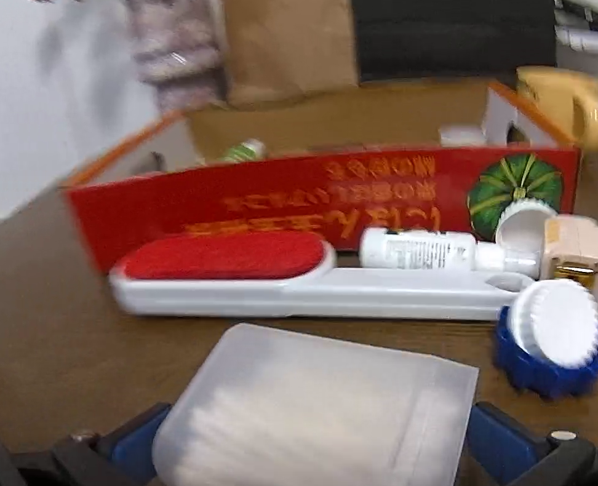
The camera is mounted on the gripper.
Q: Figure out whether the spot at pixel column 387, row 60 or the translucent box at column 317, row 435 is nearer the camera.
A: the translucent box at column 317, row 435
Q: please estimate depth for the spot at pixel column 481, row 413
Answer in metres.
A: roughly 0.111 metres
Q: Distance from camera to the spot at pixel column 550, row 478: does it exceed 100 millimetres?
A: no
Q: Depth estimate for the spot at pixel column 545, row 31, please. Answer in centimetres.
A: roughly 45.7 centimetres
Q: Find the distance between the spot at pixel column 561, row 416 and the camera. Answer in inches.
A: roughly 6.0 inches
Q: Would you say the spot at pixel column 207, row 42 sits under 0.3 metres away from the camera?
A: no
